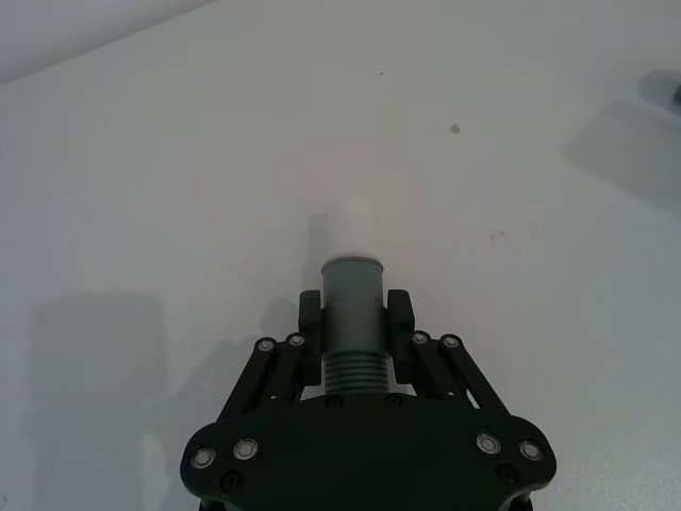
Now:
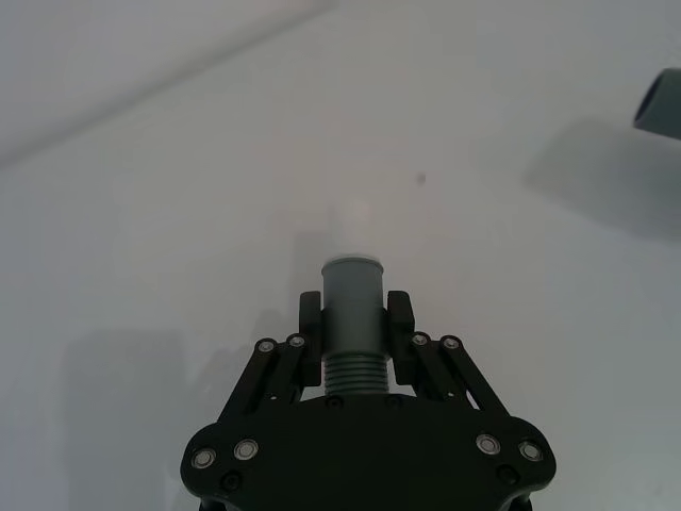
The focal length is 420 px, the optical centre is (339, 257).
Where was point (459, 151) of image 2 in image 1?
[497, 99]
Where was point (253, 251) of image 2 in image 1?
[274, 184]
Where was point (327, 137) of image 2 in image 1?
[356, 73]
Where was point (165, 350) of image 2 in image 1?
[175, 280]
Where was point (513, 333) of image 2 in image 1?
[550, 287]
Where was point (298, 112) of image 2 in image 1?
[325, 44]
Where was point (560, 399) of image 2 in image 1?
[597, 356]
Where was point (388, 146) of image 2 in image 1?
[423, 87]
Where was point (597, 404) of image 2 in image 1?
[636, 363]
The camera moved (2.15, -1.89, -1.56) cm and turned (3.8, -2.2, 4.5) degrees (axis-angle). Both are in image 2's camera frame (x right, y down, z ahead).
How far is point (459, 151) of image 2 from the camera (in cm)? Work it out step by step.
In image 1: (497, 99)
Lens distortion: small
Without the rotation = (497, 99) rotated by (-3.8, 2.2, -4.5) degrees = (500, 116)
Disparity in x = 500 - 459 = 41 px
Pixels from centre = 500 - 339 = 161 px
Depth = (focal length * move right - pixels from centre * move ahead) / disparity = (420 * 2.15 - 161 * (-1.56)) / 41 = (903 - (-251.16)) / 41 = 1154.16 / 41 = 28.2 cm
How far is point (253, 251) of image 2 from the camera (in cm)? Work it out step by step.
In image 1: (274, 184)
Lens distortion: small
Without the rotation = (274, 184) rotated by (-3.8, 2.2, -4.5) degrees = (287, 217)
Disparity in x = 287 - 253 = 34 px
Pixels from centre = 287 - 339 = -52 px
Depth = (focal length * move right - pixels from centre * move ahead) / disparity = (420 * 2.15 - (-52) * (-1.56)) / 34 = (903 - 81.12) / 34 = 821.88 / 34 = 24.2 cm
